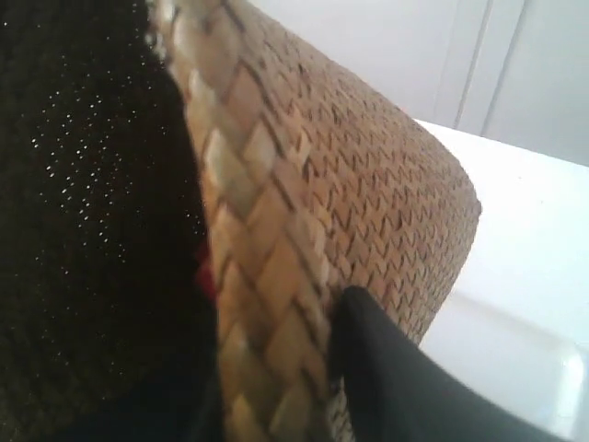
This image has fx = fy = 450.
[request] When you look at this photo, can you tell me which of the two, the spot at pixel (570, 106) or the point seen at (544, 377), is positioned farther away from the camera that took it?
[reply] I think the spot at pixel (570, 106).
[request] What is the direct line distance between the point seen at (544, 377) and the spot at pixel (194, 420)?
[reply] Best guess: 17.8 in.
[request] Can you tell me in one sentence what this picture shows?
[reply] A close-up of a brown woven object with a thick braided edge and a dark inside, with a blurry black shape at the bottom and a white surface behind it.
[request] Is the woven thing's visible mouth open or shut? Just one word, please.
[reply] Open
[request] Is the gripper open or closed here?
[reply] I can't tell for sure, because only a blurry dark shape that may be part of it is visible at the bottom.
